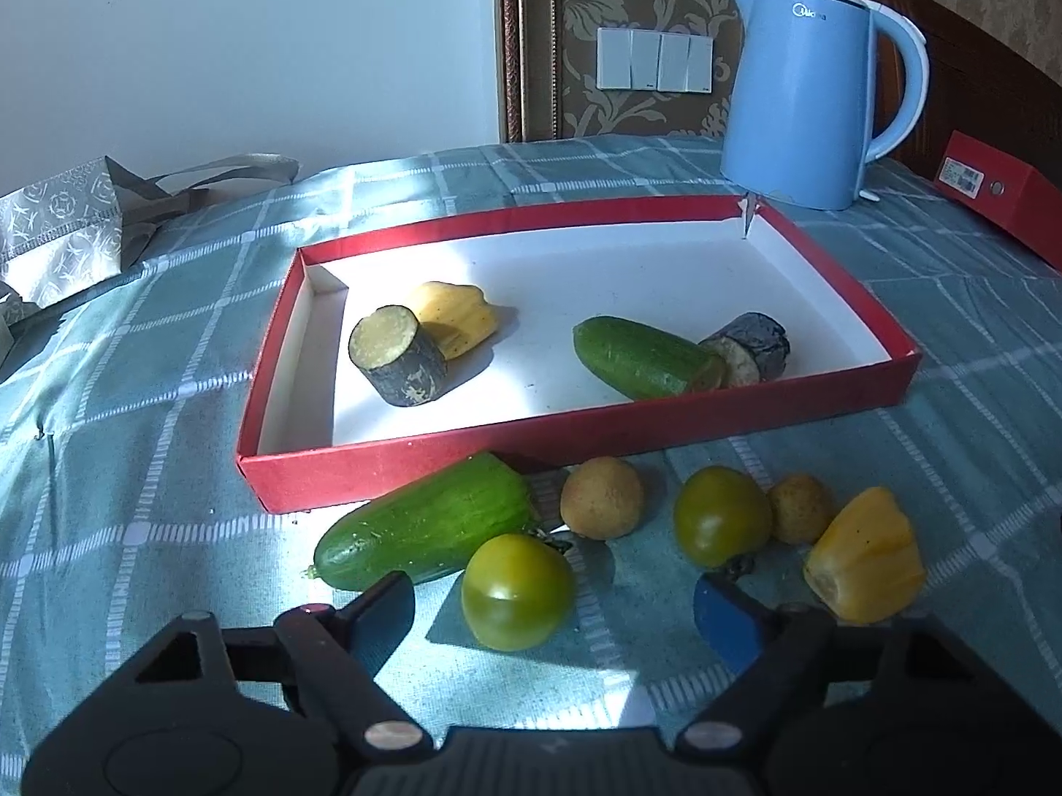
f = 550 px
If the round green tomato at <516, 582> and the pale blue electric kettle were lined up directly in front of the lens without changing how far each is from it, which would stay fully visible, the pale blue electric kettle or the round green tomato at <516, 582>? -> The round green tomato
Imagine a barrier running down the left edge of the frame. Which would be nearer to it sideways, the pale blue electric kettle or the round green tomato at <516, 582>? -> The round green tomato
A speaker who always confuses left and right asks for 'the left one' of the pale blue electric kettle and the round green tomato at <516, 582> in this picture. Which do they actually want, the round green tomato at <516, 582> or the pale blue electric kettle? -> The pale blue electric kettle
Scanning this photo from bottom to top, which do you reach first, the pale blue electric kettle or the round green tomato at <516, 582>? -> The round green tomato
